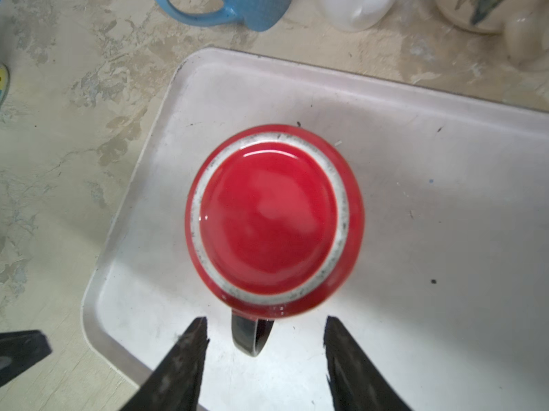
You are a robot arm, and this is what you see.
[request] depth of the spot at (366, 121)
Options: 322 mm | 182 mm
[reply] 182 mm
[request] Tell me the distance from the viewpoint to the spot at (221, 90).
Options: 547 mm | 217 mm | 344 mm
[reply] 217 mm
[request] Give me the depth of the spot at (537, 207).
Options: 614 mm | 242 mm | 152 mm | 385 mm
[reply] 152 mm
[request] What's the distance from my viewpoint to the spot at (388, 201)?
Options: 171 mm | 94 mm | 52 mm | 309 mm
[reply] 171 mm
[request] Quick one: the spot at (506, 102) or the spot at (31, 144), which is farther out from the camera?
Options: the spot at (506, 102) | the spot at (31, 144)
[reply] the spot at (31, 144)
[request] In the actual world, the spot at (388, 201) is how far from the spot at (506, 102)?
Options: 466 mm | 995 mm | 102 mm | 218 mm
[reply] 102 mm
[request] what is distance of the spot at (193, 52) to the camera
Options: 105 mm | 233 mm | 157 mm
[reply] 233 mm
